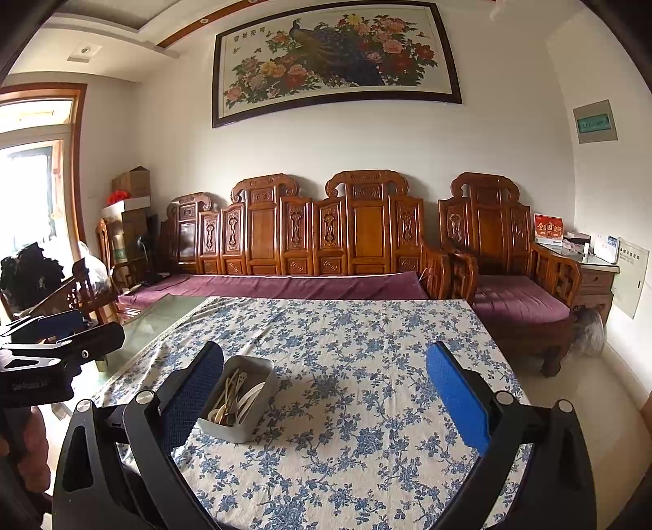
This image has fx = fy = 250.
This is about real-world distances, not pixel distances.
Prompt: How far is pixel [366, 259] to pixel [346, 221]? Tell me briefly.
Response: Just about 0.3 meters.

Prompt: what is distance of pixel [401, 155] to the camera
Tell me briefly.
Response: 1.4 meters.

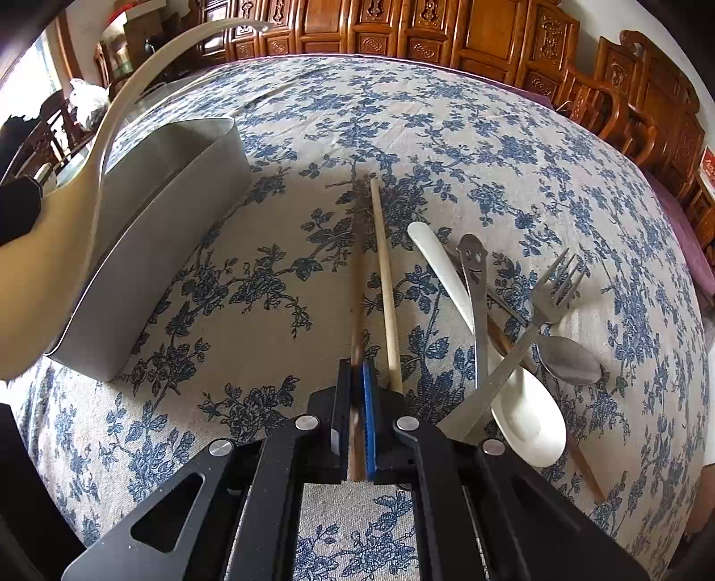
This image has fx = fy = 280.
Prompt: How far is pixel [311, 314] to pixel [172, 250]? Tell me briefly.
Response: Just about 0.1 meters.

Prompt: what is distance of pixel [472, 411] to the camera
Tell me briefly.
Response: 0.1 meters.

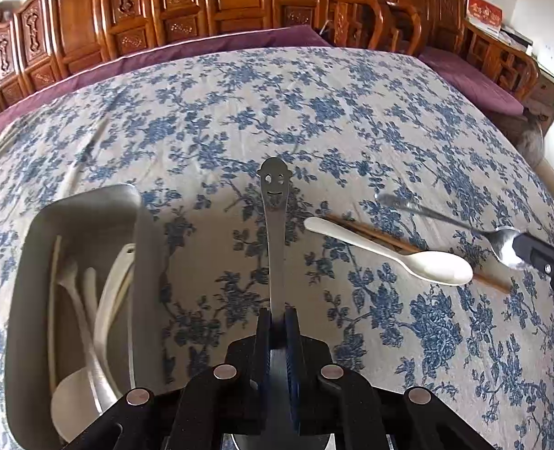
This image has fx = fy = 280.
Prompt: How far is pixel [404, 61] to pixel [408, 298]? Tell me briefly.
Response: Just about 0.6 meters.

Prompt: what is distance of pixel [408, 298] to the camera
Tell me briefly.
Response: 0.2 meters.

